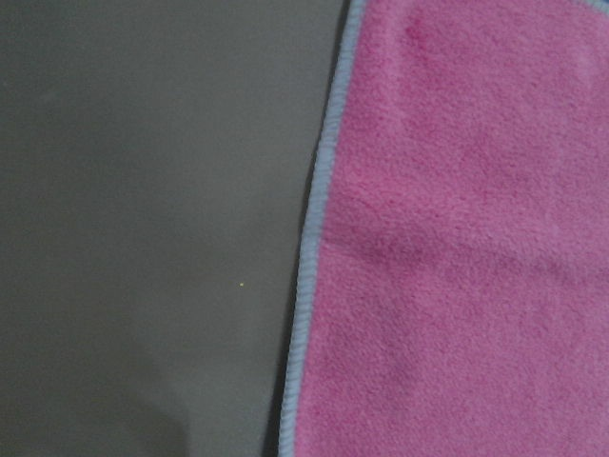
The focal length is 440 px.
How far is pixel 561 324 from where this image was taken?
190mm

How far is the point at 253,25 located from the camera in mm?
153

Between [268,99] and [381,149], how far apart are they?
44mm

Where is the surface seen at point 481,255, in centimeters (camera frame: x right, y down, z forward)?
(7.0, 1.0, 17.5)

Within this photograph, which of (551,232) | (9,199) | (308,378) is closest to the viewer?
(9,199)

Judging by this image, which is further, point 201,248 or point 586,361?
point 586,361

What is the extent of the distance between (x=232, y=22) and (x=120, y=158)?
60 mm

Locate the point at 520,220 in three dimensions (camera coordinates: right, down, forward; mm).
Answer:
(89, -4, 181)

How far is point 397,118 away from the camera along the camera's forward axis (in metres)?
0.164

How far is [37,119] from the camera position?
0.443 feet

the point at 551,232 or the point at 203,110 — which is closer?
the point at 203,110

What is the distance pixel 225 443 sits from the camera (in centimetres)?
15.5

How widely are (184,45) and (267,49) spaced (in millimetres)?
28

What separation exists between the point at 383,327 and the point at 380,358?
0.012m

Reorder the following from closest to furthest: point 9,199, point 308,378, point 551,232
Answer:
point 9,199 < point 308,378 < point 551,232

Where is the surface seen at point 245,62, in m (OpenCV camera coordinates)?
(-0.020, -0.058, 0.152)

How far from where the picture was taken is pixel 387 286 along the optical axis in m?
0.167

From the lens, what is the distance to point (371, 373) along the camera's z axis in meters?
0.166

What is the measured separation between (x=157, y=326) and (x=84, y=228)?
39 millimetres

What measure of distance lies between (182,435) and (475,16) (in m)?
0.191

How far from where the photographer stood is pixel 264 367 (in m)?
0.158

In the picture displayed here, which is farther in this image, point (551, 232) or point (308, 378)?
point (551, 232)

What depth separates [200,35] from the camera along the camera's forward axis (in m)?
0.148
